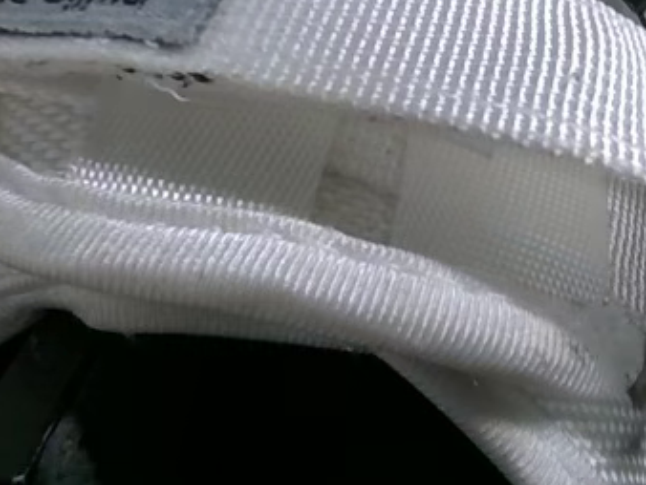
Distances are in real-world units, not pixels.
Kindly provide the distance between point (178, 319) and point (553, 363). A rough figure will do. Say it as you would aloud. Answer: Thirty millimetres.
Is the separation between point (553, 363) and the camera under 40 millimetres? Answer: No.
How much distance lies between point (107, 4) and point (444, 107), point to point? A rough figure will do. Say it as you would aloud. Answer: Twenty-seven millimetres.
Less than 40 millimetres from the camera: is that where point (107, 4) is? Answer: No.
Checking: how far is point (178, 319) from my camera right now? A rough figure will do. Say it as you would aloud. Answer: Sixty-one millimetres.
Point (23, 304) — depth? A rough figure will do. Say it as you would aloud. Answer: Sixty-five millimetres.
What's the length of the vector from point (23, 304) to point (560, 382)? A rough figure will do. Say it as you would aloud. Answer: Forty-four millimetres.
